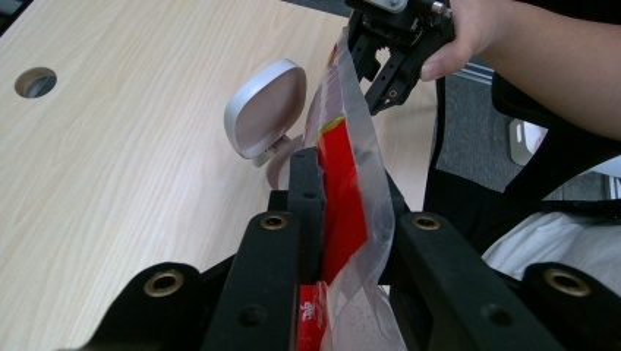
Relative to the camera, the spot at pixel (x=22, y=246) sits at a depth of 33.1cm.
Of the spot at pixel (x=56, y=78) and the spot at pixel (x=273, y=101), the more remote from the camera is the spot at pixel (x=56, y=78).
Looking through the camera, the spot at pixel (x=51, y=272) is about 32.3cm away.
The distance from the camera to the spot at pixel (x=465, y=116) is 115.9cm.
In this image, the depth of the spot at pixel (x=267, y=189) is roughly 37.2cm.
